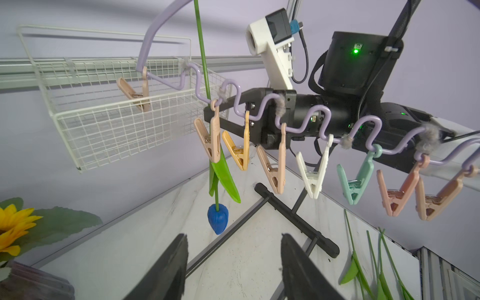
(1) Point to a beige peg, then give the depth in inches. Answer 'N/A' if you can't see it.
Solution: (212, 137), 8.4 inches
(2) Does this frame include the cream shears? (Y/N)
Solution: N
